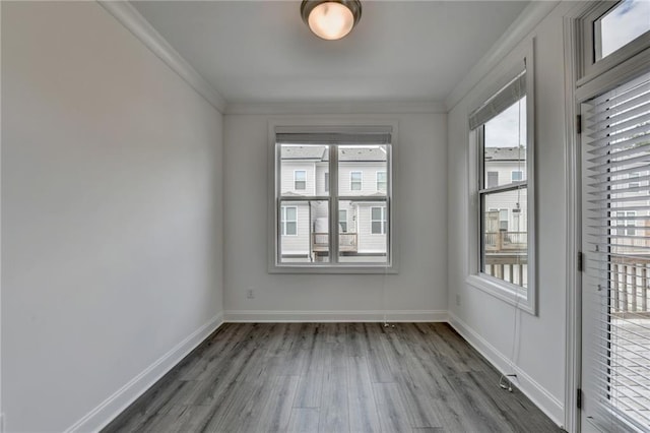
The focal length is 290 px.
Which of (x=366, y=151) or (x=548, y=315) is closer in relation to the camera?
(x=548, y=315)

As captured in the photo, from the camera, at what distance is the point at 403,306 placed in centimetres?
366

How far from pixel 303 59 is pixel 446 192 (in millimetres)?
2286

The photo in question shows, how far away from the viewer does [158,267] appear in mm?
2363

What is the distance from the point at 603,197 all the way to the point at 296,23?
2.21m

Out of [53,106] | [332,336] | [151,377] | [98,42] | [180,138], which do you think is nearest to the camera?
[53,106]

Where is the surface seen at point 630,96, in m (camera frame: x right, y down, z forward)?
(1.48, -0.58, 1.42)

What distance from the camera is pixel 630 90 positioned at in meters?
1.42

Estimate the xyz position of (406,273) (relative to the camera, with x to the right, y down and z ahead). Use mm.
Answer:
(1021, 716, 3674)

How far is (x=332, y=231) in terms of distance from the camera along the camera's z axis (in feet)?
12.4

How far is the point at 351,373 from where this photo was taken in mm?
2434

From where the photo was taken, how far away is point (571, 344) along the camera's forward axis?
173 centimetres

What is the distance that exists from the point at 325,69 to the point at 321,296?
2552 millimetres

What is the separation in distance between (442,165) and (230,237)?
9.19 ft

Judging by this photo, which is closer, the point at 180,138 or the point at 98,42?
the point at 98,42

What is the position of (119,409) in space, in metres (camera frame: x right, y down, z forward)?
(-1.35, 1.26, 1.93)

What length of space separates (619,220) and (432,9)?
1692mm

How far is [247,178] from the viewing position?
3.71 metres

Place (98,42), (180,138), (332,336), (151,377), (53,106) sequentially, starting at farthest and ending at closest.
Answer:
(332,336)
(180,138)
(151,377)
(98,42)
(53,106)

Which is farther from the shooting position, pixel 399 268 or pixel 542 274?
pixel 399 268

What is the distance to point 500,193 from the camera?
2.70 metres

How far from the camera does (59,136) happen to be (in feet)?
5.00

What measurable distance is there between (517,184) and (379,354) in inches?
75.5
